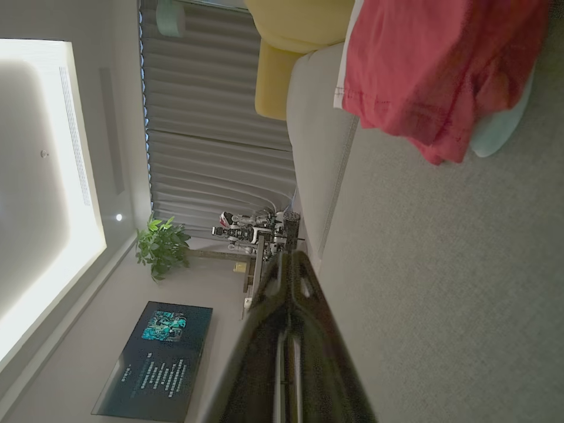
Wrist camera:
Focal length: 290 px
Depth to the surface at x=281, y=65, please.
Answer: 244.3 cm or so.
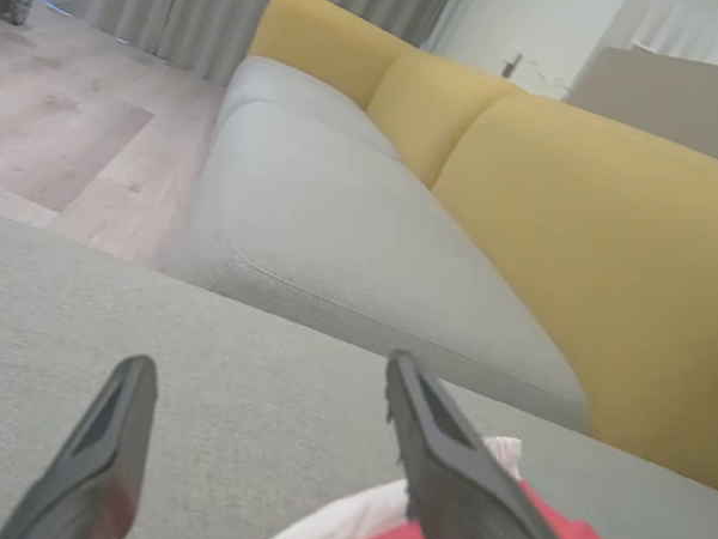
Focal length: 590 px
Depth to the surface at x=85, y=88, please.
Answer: 199.4 cm or so.
